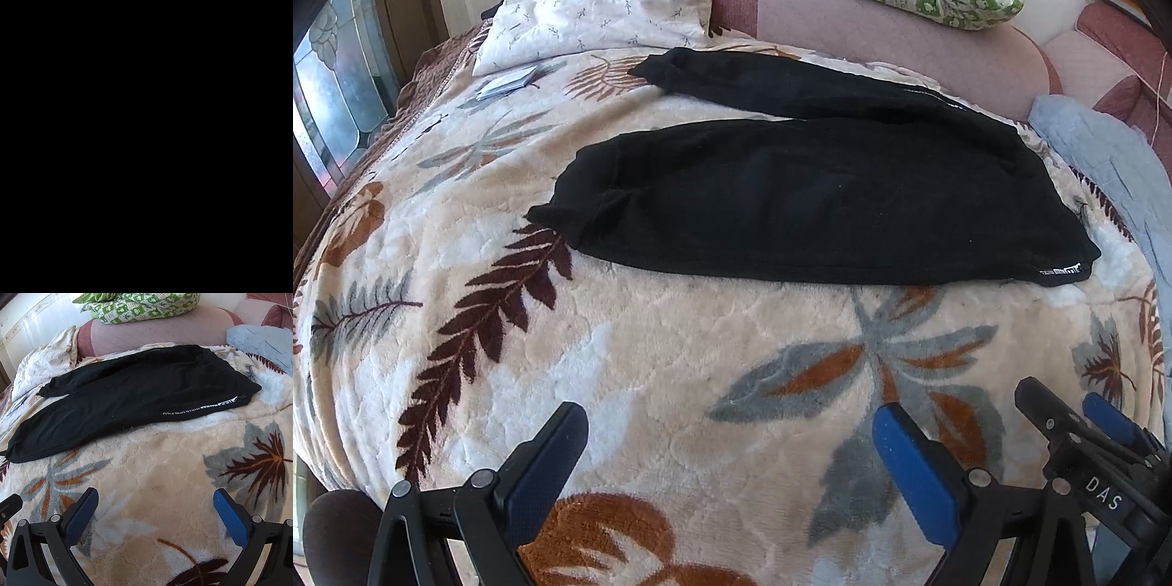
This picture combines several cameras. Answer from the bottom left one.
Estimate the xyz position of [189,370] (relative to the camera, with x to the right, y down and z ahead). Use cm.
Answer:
(8.3, -13.8, 24.3)

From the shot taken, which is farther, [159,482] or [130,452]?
[130,452]

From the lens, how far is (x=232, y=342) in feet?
1.18

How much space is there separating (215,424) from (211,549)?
141mm

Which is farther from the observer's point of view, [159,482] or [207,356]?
[207,356]

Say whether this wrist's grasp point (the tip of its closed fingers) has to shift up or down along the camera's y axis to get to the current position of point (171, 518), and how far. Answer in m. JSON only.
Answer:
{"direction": "down", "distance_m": 0.021}

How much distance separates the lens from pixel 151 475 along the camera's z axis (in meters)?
0.13

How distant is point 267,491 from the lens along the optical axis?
0.09 m

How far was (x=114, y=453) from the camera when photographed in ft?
0.51

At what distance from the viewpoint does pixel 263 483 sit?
0.329ft

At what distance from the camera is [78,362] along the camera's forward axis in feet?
1.56

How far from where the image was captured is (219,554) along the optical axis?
2.83 inches

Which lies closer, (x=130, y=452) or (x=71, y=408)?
(x=130, y=452)

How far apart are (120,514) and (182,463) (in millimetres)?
77

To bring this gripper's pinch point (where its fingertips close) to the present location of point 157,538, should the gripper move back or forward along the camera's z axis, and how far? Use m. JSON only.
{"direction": "back", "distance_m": 0.034}

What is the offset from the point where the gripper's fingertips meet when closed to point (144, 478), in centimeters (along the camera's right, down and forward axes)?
(-1.2, -0.7, 0.3)

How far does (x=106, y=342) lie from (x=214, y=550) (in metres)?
0.66

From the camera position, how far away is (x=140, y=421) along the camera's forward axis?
0.17m

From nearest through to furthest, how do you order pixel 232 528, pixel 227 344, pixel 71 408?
pixel 232 528
pixel 71 408
pixel 227 344

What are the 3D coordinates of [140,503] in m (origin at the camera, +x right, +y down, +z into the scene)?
(-0.006, 0.057, 0.114)

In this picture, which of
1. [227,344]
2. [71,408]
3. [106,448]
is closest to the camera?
[106,448]

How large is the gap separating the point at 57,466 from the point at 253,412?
29.7cm

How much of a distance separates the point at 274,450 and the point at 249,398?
4.04 inches

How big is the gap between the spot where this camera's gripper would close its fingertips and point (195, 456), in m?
0.05

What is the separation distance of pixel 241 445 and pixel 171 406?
0.340ft

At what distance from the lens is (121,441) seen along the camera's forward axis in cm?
16.3

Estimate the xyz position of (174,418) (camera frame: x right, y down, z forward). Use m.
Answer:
(0.034, -0.026, 0.169)
